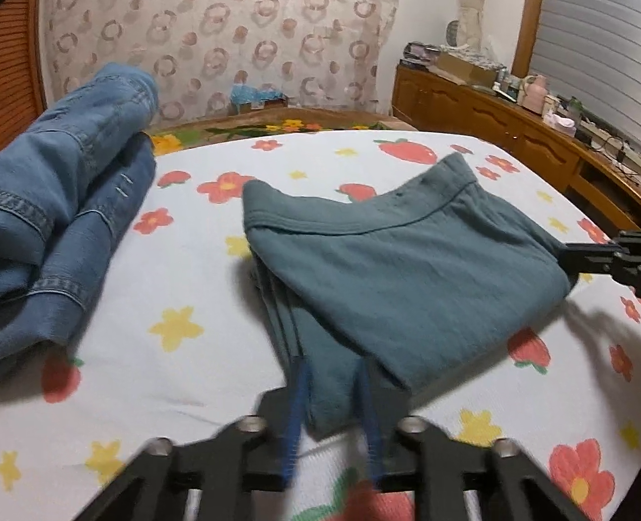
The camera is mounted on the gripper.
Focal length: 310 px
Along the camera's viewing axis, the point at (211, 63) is 1.468 m out.
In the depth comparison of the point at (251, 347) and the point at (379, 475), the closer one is the point at (379, 475).
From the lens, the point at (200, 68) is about 1.465 m away.
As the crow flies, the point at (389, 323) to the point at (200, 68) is 1.915 m.
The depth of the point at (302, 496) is 0.093 m.
